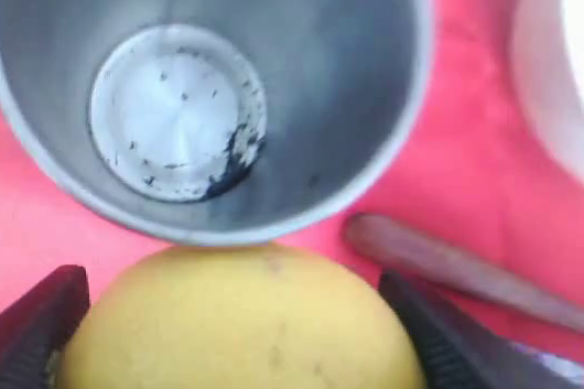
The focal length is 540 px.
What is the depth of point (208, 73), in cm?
17.0
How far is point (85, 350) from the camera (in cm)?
8.5
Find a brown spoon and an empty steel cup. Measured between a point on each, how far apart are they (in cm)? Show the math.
Brown spoon: pixel (453, 265), depth ~ 17.2 cm
Empty steel cup: pixel (201, 77), depth ~ 16.9 cm
Gap in the image plane ~ 9.9 cm
Depth gap = 17.2 - 16.9 = 0.3 cm
Straight-line distance = sqrt(gap in the image plane**2 + depth gap**2) = sqrt(9.9**2 + 0.3**2) = 9.9 cm
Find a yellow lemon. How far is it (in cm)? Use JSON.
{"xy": [238, 354], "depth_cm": 7.9}
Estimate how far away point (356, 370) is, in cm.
8.0
